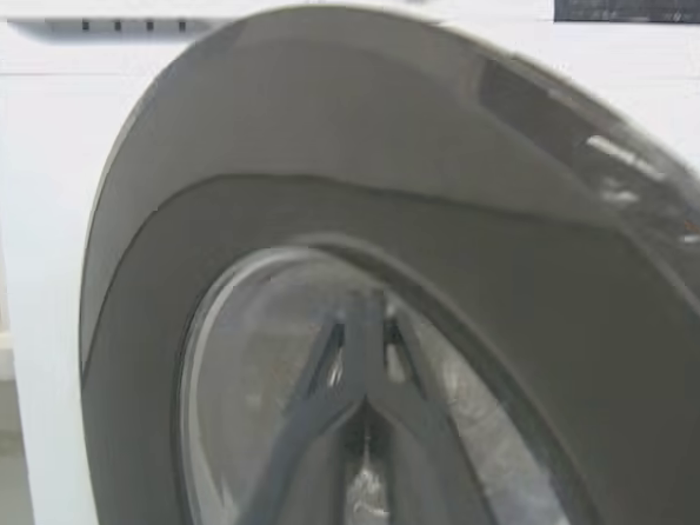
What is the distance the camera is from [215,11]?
37.2 cm

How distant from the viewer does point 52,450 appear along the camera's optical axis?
43.7cm

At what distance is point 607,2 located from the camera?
1.197 ft

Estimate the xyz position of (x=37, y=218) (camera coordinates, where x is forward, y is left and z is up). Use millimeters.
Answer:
(398, 209, 30)

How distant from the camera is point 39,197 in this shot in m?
0.396

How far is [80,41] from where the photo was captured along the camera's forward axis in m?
0.378

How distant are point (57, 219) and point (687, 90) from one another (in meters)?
0.433

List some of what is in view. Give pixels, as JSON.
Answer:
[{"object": "door", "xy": [573, 290]}]

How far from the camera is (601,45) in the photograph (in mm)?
368

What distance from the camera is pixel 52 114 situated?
0.387 metres

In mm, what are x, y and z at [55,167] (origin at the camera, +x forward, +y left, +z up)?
(393, 195, 63)

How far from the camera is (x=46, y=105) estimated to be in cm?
38.5

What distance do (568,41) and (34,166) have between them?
1.198 feet
